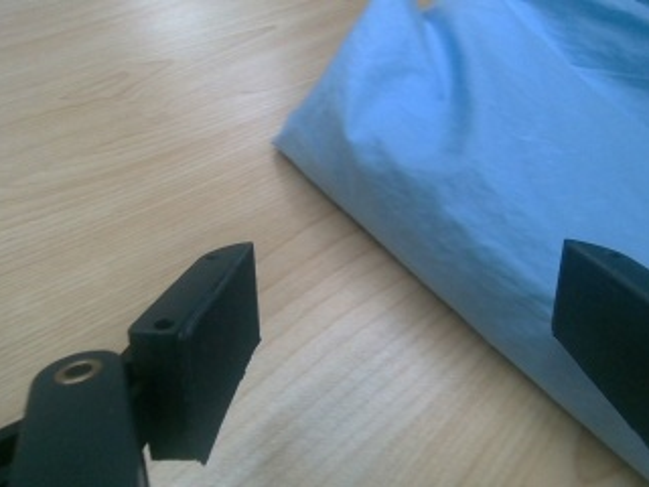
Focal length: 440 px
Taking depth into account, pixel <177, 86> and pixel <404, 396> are 20 cm apart.
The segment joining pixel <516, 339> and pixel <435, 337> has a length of 3 cm.
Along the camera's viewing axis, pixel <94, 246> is 18 cm out.
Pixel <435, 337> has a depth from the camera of 16 cm.
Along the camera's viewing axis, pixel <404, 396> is 15 cm out.
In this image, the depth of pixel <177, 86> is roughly 25 cm.
